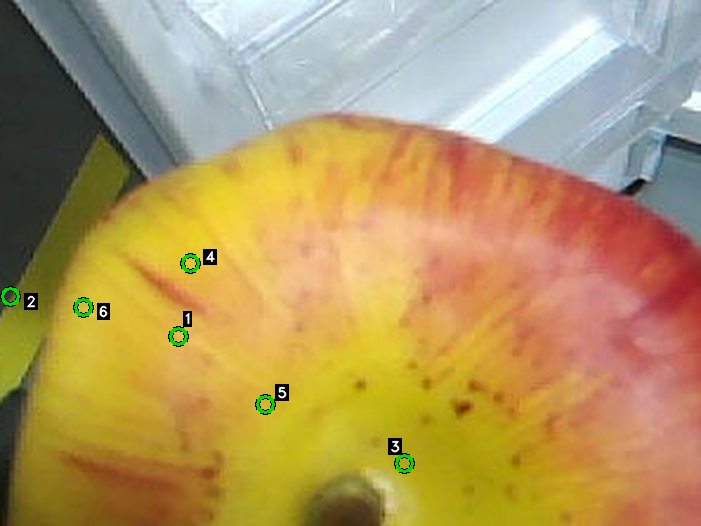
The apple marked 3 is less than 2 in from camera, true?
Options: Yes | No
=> No
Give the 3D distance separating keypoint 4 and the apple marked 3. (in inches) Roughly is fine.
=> 1 in
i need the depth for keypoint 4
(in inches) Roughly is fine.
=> 4 in
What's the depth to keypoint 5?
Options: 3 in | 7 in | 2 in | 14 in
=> 3 in
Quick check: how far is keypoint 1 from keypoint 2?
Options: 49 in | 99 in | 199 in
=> 49 in
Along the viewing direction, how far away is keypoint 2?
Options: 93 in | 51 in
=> 51 in
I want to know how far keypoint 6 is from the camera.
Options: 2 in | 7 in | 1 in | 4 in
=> 4 in
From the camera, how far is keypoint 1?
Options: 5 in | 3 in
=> 3 in
